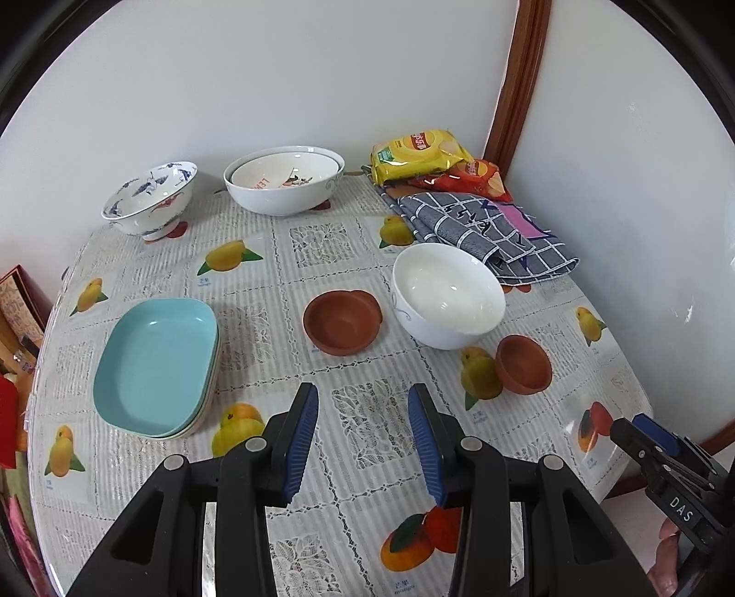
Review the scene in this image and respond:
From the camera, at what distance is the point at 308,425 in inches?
3.79

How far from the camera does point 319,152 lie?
17.49 inches

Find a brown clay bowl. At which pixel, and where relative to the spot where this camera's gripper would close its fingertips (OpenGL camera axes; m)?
(342, 324), offset (-0.020, 0.030, -0.155)

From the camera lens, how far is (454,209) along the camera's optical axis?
1.310 feet

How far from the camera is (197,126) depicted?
1.159 ft

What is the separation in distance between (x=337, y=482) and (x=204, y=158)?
0.555 meters

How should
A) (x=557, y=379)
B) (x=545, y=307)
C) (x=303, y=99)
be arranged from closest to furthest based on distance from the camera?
(x=557, y=379)
(x=545, y=307)
(x=303, y=99)

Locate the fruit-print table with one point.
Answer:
[322,248]

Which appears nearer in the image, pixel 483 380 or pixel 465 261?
pixel 483 380

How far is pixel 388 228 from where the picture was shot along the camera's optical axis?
40.4 centimetres

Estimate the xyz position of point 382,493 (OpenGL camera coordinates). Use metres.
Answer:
(0.016, -0.142, -0.199)

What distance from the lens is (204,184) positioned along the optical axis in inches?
17.51

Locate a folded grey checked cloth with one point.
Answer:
(478, 230)

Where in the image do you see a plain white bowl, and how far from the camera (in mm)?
(448, 296), 316 mm

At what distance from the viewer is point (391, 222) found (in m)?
0.409

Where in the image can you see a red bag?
(7, 413)

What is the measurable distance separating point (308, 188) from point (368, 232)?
10.8 cm

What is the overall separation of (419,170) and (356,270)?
250 millimetres

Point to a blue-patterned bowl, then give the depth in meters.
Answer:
(149, 200), 0.374 meters

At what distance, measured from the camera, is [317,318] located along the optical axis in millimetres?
273

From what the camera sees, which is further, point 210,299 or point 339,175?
point 339,175

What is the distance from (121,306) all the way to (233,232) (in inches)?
7.83

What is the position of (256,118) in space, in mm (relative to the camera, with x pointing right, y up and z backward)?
(-194, 366, -392)
